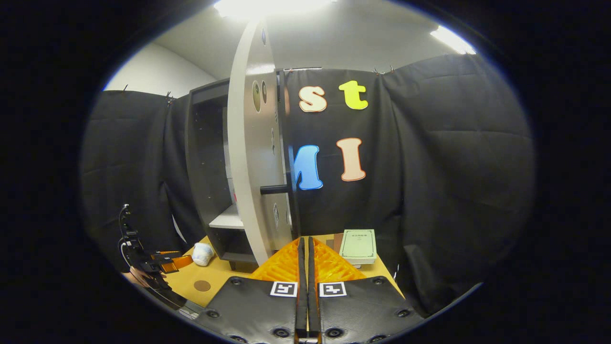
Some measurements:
- Work out how far pixel <314, 209> is from the camera's viewpoint. Give it in cm.
- 97.8 centimetres.
- Next: depth of pixel <188, 226> minus depth of the green book at pixel <359, 246>. Give it in cm.
- 25.5 centimetres.
- camera to pixel <397, 149> distance pls
Give it in cm.
- 88.9 centimetres.
- Check whether the distance from the camera to pixel <310, 232> exceeds 56 centimetres.
- Yes.
- How much more distant from the viewpoint is pixel <310, 200> than pixel <293, 253>? Give it in cm.
- 86.7 centimetres.
- Guess how far pixel <414, 129> is from the lens. Give it in cm.
- 74.3 centimetres.
- Find the distance between the green book at pixel <359, 246> and pixel <314, 209>. Give it in cm.
- 42.5 centimetres.
